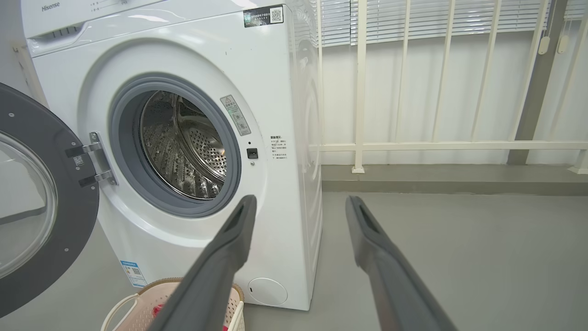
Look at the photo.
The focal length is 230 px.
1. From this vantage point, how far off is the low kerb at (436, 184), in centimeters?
117.3cm
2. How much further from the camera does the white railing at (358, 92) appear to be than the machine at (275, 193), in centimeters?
60.4cm
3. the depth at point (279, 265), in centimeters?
52.0cm
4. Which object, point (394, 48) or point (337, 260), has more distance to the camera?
point (394, 48)
